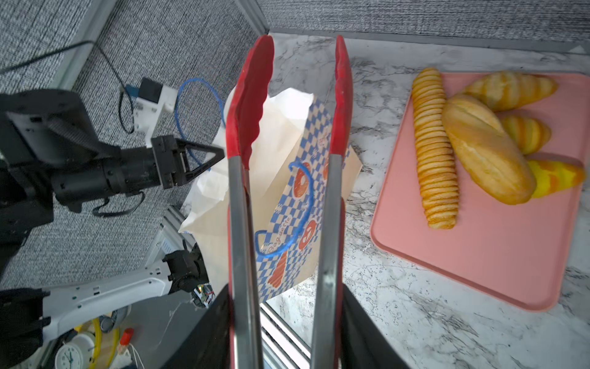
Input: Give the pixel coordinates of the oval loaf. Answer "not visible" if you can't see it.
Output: <485, 153>
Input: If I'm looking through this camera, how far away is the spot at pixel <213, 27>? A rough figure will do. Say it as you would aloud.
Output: Sixty-eight centimetres
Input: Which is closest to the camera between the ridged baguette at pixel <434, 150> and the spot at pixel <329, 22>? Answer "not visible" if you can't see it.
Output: The ridged baguette at pixel <434, 150>
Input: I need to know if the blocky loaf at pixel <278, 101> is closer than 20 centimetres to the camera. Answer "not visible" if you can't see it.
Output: not visible
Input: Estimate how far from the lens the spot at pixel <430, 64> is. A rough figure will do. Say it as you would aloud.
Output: Forty-eight centimetres
